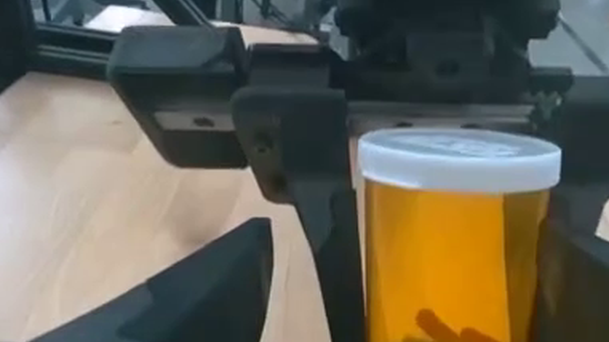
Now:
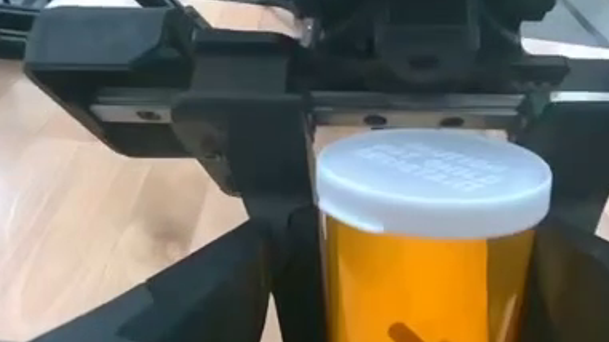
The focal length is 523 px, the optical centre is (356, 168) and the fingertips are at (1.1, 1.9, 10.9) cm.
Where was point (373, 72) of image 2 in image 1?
[402, 83]
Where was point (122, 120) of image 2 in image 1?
[179, 127]
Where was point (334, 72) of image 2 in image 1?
[368, 84]
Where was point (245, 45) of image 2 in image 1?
[294, 56]
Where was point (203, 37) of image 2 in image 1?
[259, 48]
